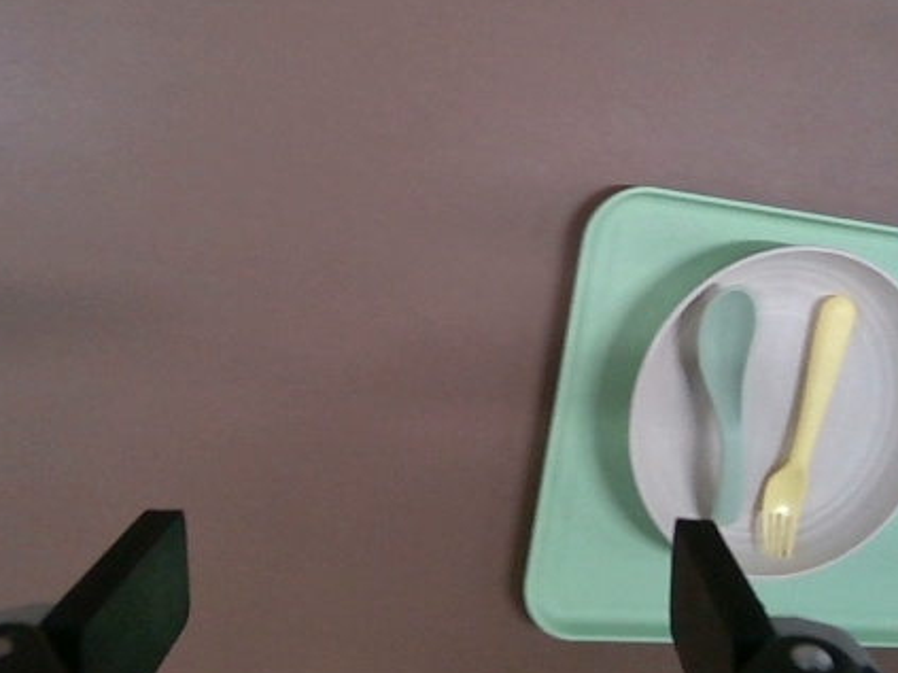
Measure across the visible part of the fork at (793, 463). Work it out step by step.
Physical size ≈ 15.7 cm
Opposite edges: (769, 555), (838, 297)
Apparent size = √((838 - 769)² + (555 - 297)²) = 267 px
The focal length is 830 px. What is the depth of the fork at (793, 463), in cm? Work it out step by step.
Distance from the camera = focal length × physical size / apparent size = 830 × 15.7 / 267 = 48.8 cm
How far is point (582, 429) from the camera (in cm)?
46.4
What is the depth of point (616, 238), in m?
0.456
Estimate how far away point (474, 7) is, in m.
0.429
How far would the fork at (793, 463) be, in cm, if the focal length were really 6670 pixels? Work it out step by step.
Distance from the camera = focal length × physical size / apparent size = 6670 × 15.7 / 267 = 392.2 cm
